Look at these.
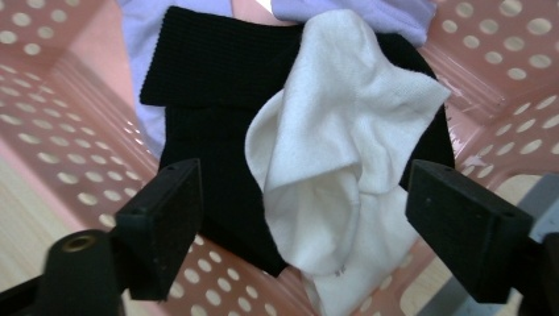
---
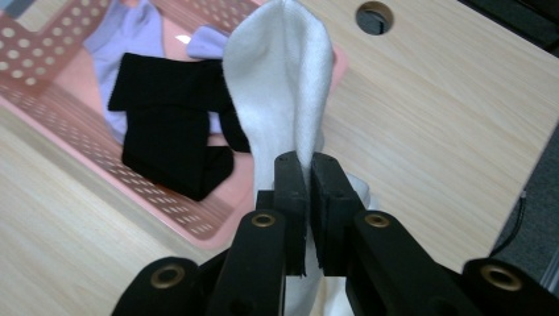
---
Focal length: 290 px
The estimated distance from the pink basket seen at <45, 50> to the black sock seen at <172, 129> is 17 cm.
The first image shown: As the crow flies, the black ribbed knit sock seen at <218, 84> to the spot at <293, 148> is 8 cm.
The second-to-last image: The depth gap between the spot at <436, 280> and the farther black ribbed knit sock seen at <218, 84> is 6 cm.
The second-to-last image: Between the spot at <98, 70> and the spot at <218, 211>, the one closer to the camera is the spot at <218, 211>.
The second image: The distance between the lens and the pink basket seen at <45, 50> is 31 cm.
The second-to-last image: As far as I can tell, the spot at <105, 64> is 21 cm from the camera.
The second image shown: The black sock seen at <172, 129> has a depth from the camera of 30 cm.
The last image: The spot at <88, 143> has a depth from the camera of 28 cm.
